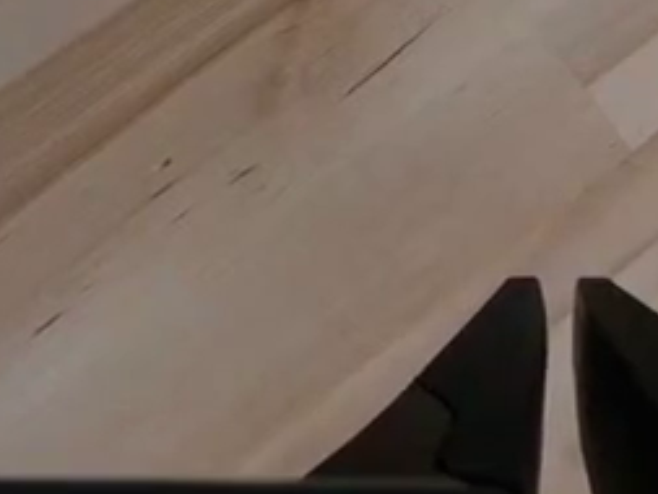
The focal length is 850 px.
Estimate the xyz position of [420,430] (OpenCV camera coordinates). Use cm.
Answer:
(0.7, 1.4, 6.7)

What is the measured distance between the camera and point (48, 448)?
23.7 cm

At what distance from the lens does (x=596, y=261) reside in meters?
0.230

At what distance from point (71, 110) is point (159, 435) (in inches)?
3.42

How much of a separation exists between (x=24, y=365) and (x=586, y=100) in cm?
16.2

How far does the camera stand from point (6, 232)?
229mm

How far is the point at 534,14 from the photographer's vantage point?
221 mm

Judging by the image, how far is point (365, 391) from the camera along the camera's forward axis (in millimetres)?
235

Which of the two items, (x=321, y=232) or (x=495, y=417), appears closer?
(x=495, y=417)

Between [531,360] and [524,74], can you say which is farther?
[524,74]

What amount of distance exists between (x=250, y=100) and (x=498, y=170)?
68mm

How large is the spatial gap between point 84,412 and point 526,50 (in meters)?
0.150

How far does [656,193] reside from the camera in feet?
0.747

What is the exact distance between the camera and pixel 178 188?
22.7 centimetres

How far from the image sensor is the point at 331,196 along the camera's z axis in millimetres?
228

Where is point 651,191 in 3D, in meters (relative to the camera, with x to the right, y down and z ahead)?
(0.091, -0.015, 0.227)

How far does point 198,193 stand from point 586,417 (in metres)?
0.151

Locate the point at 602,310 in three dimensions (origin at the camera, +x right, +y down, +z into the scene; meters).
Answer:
(0.030, 0.007, 0.090)

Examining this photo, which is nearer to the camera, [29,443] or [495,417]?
[495,417]

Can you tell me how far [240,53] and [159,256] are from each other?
5.6 cm

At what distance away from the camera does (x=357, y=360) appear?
234 millimetres
